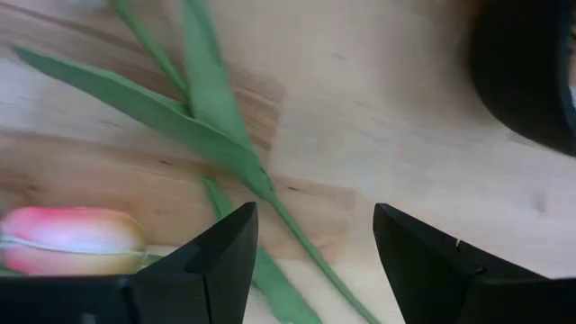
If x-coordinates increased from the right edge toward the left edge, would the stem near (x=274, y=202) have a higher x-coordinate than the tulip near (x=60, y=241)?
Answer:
No.
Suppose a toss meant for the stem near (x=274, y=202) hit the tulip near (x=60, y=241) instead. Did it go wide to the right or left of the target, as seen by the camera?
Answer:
Left.
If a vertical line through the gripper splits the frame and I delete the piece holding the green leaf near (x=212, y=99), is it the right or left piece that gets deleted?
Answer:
Left.
